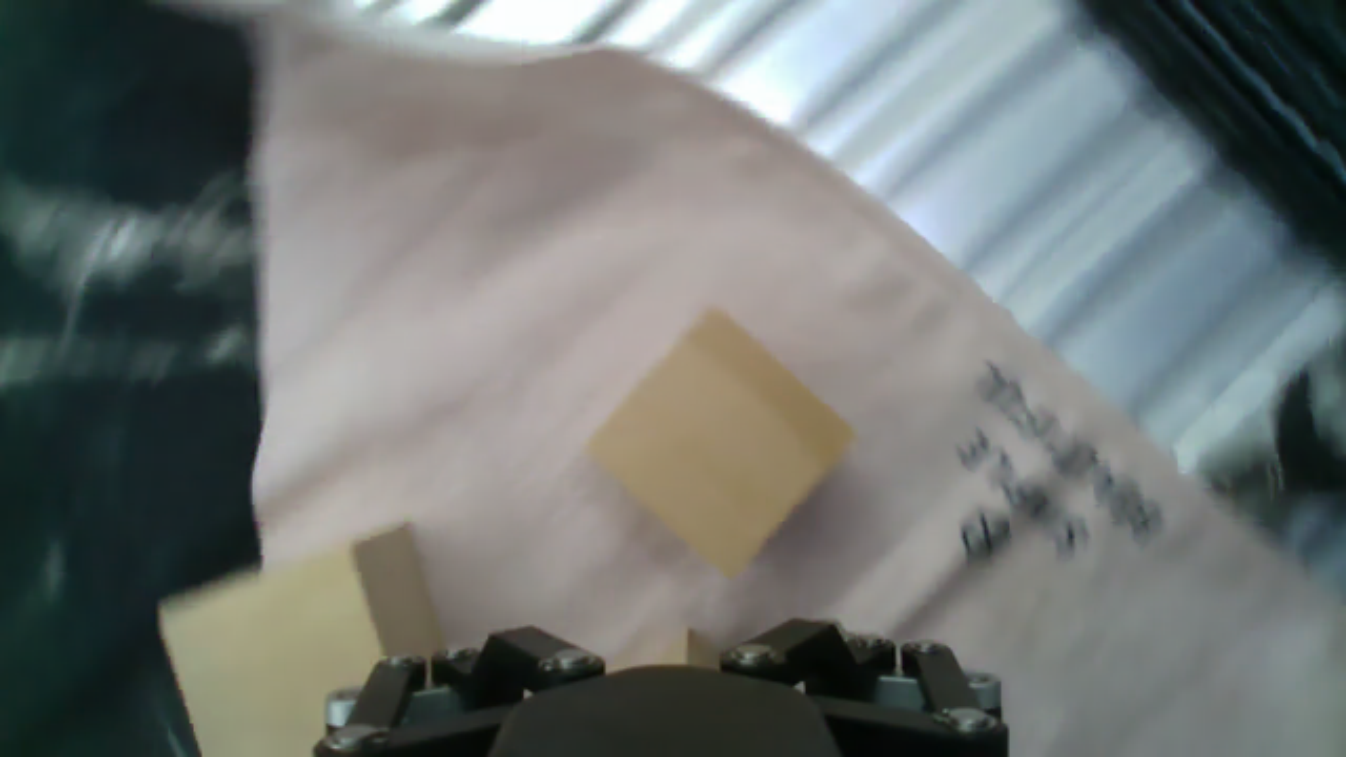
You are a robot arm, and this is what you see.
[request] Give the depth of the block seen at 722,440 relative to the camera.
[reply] From the lens, the block seen at 722,440 is about 28.3 centimeters away.
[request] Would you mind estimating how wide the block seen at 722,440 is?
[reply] The width across the block seen at 722,440 works out to 5.8 centimeters.
